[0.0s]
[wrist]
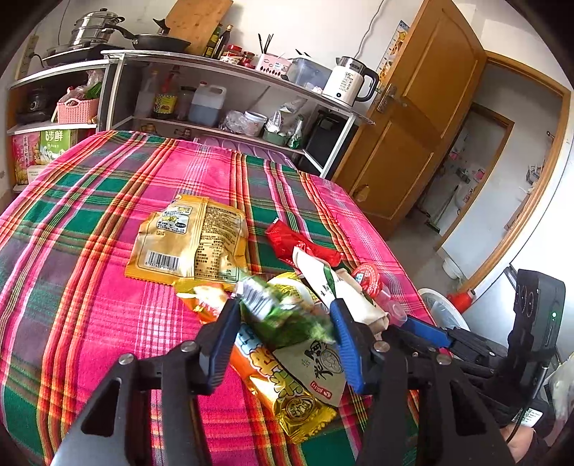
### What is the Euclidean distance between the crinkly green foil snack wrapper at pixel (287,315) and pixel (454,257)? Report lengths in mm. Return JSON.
{"value_mm": 2699}

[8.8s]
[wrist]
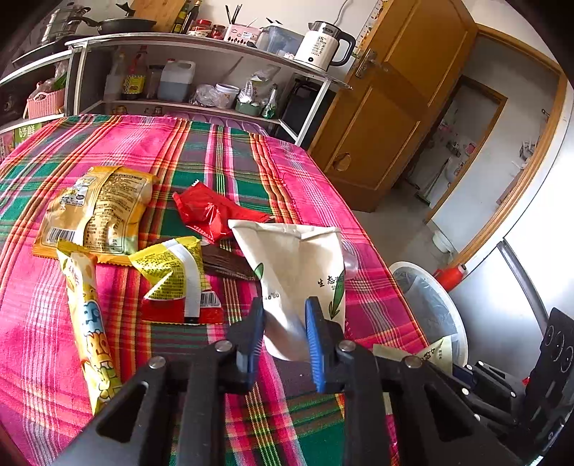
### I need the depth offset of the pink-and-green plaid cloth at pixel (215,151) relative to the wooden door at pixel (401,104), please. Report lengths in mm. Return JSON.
{"value_mm": -642}

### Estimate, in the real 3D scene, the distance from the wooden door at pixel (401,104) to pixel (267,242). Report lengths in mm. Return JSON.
{"value_mm": 1335}

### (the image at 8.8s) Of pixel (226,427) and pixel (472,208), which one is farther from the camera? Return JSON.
{"value": "pixel (472,208)"}

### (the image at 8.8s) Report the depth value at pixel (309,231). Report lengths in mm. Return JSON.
{"value_mm": 146}

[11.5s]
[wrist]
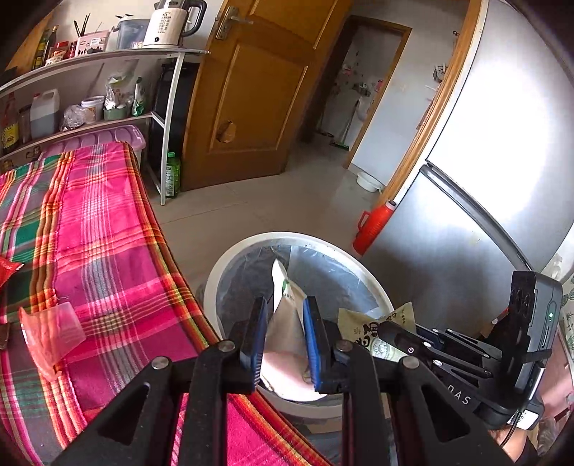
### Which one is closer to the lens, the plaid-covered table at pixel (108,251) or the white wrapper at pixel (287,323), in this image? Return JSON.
{"value": "white wrapper"}

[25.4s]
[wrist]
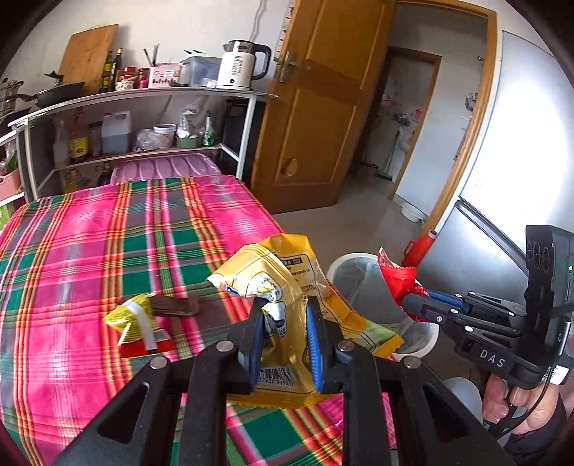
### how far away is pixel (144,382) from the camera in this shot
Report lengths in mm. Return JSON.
{"value_mm": 52}

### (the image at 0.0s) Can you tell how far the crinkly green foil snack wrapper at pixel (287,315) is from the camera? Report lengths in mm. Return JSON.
{"value_mm": 120}

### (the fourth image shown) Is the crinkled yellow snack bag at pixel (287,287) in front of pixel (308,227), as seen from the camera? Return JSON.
{"value": true}

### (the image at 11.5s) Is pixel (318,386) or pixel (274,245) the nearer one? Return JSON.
{"value": "pixel (318,386)"}

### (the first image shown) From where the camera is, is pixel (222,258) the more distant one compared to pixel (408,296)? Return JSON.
{"value": false}

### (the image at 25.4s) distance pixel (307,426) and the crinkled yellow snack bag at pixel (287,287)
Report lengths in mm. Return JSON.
{"value_mm": 132}

